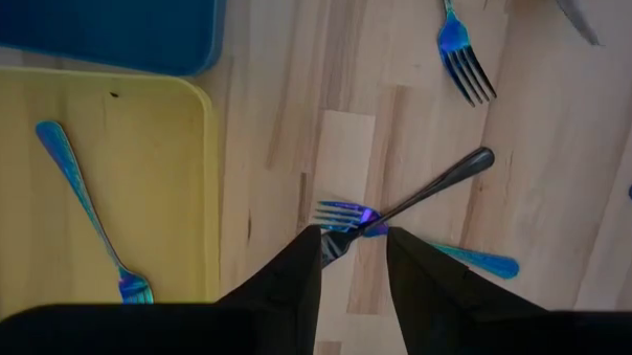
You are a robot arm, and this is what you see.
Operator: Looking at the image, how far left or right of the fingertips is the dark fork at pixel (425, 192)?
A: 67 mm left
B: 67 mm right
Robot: B
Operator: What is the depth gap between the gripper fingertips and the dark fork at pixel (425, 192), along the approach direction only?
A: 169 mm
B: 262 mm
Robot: A
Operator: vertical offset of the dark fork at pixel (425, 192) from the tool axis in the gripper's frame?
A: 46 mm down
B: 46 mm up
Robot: A
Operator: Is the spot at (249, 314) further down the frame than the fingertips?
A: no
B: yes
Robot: B
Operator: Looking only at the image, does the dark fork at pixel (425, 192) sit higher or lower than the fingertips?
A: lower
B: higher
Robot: B
